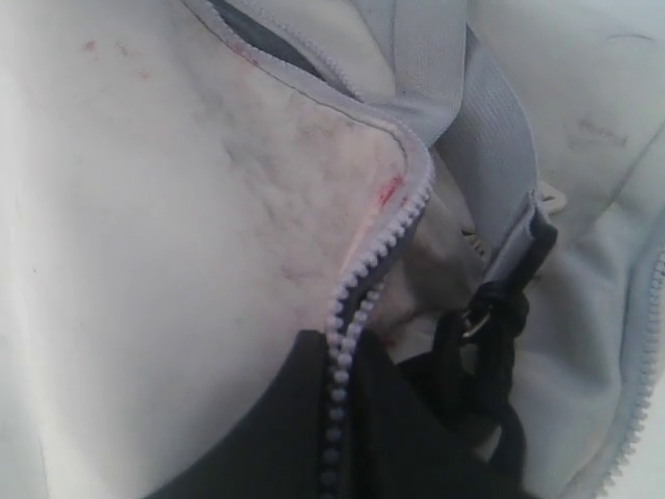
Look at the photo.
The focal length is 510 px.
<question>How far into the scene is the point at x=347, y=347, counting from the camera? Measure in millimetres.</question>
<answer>about 103mm</answer>
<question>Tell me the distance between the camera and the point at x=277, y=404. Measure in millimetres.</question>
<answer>about 83mm</answer>
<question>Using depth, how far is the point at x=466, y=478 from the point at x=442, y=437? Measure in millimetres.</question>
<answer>about 11mm</answer>
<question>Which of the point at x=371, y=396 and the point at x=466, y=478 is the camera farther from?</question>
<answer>the point at x=371, y=396</answer>
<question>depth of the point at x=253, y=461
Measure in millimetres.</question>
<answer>about 67mm</answer>
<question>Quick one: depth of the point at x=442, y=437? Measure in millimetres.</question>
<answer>about 75mm</answer>
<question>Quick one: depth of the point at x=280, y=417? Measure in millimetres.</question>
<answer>about 79mm</answer>
